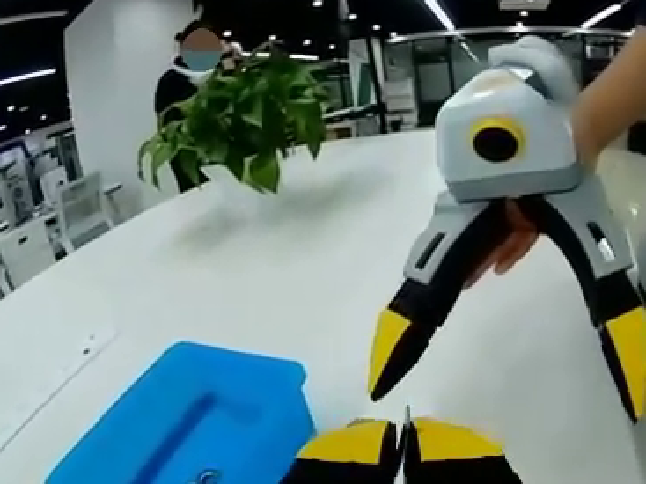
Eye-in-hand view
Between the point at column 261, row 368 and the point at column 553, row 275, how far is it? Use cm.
30 cm
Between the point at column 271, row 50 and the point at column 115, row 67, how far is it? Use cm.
277 cm
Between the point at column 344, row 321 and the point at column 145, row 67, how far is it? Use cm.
342 cm
